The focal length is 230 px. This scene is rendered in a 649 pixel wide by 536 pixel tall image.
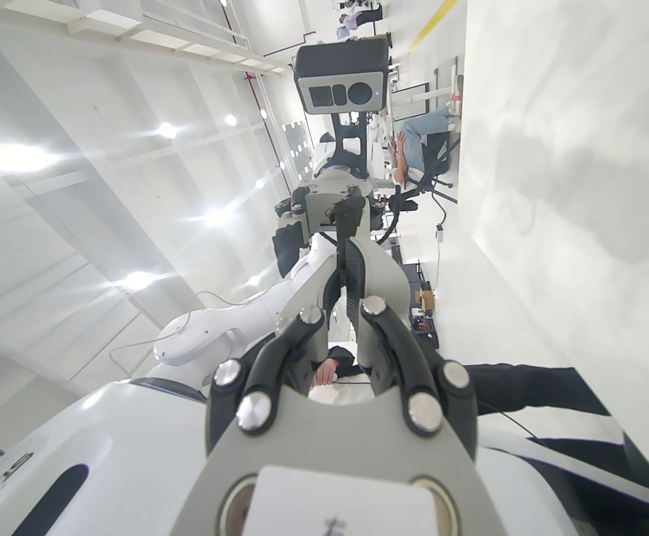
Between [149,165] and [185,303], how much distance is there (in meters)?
2.667

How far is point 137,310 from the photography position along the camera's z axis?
414.9cm

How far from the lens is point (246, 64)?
5843 mm

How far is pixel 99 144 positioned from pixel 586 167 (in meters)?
5.453

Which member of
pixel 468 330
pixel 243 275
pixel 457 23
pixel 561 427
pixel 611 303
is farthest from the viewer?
pixel 243 275

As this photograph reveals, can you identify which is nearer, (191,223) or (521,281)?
(521,281)

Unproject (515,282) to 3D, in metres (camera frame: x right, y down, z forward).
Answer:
(0.201, 0.038, 0.264)

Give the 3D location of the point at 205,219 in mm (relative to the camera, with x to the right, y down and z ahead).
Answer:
(-3010, -668, 4868)

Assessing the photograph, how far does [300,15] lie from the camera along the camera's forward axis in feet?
17.528

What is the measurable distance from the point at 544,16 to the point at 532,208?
158mm

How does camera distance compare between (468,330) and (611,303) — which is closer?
(611,303)

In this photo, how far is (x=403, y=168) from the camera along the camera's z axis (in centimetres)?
228.2

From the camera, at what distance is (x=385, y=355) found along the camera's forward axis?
0.257 feet

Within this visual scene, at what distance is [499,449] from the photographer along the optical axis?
27.2 centimetres

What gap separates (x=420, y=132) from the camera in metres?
2.177

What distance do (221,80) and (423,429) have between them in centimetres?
743.4

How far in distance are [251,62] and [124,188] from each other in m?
4.499

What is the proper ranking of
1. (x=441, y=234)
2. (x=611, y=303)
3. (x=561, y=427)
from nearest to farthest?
(x=611, y=303), (x=561, y=427), (x=441, y=234)

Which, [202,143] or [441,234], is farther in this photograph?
[202,143]

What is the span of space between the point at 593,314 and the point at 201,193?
19.048 feet

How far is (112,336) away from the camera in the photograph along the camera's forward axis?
12.559 feet

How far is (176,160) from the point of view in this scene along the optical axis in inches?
175.09

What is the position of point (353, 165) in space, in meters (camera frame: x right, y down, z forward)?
(0.010, -0.089, 0.237)
